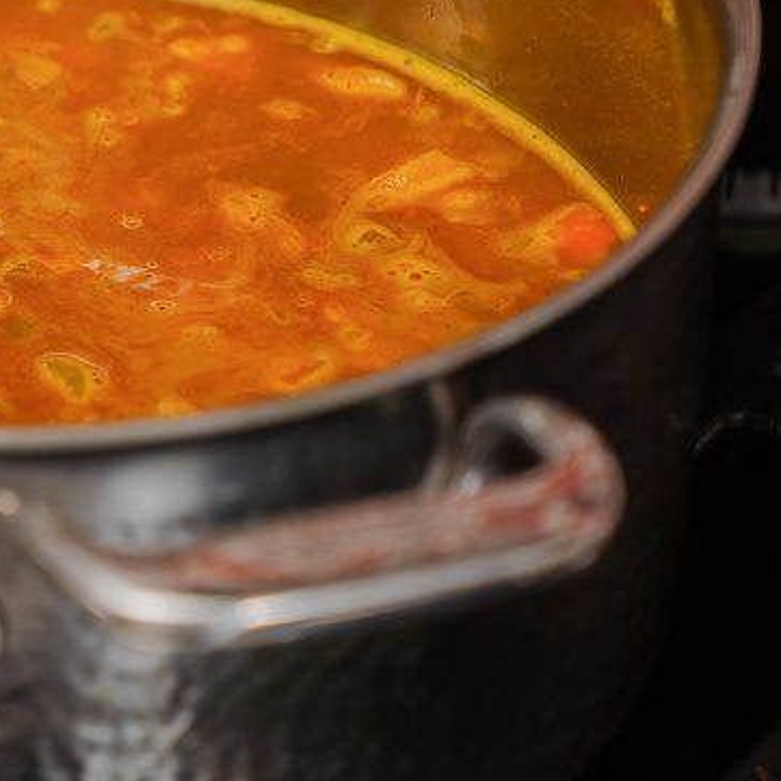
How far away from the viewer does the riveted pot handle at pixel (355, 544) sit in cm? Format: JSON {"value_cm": 55.0}
